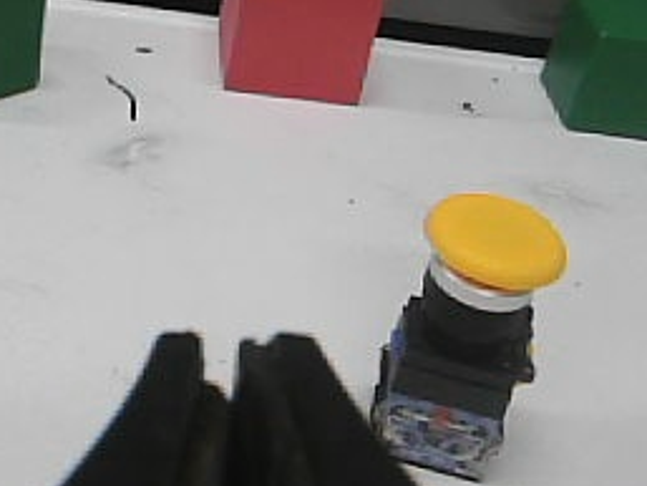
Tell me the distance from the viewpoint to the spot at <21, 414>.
34.3 cm
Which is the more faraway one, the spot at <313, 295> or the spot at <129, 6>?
the spot at <129, 6>
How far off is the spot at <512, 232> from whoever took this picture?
33.3 cm
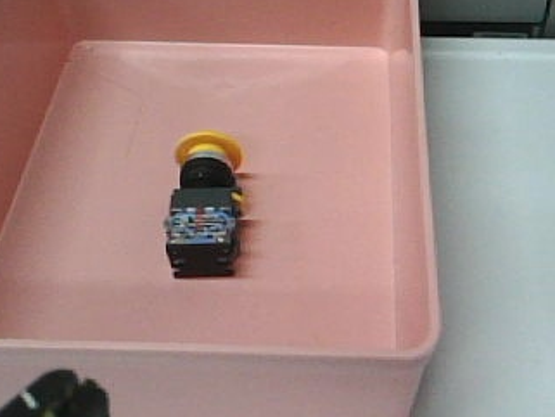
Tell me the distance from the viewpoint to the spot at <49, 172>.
51.4 cm
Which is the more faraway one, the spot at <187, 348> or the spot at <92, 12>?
the spot at <92, 12>
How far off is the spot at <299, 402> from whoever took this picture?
34.1 cm
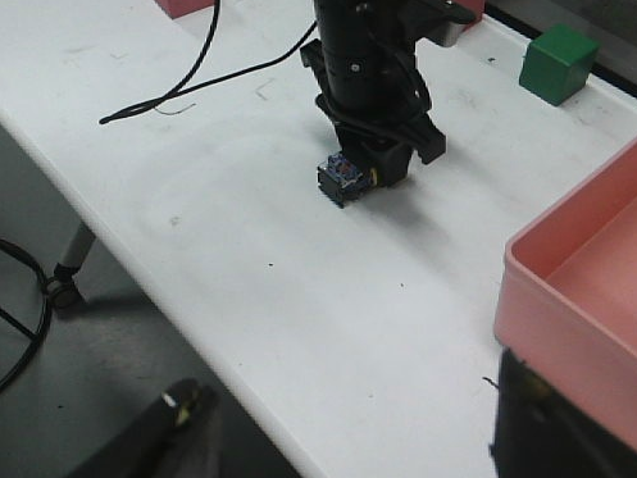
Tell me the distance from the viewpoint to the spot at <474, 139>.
59.4 cm
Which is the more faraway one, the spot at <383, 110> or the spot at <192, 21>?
the spot at <192, 21>
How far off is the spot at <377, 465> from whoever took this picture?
40.8 cm
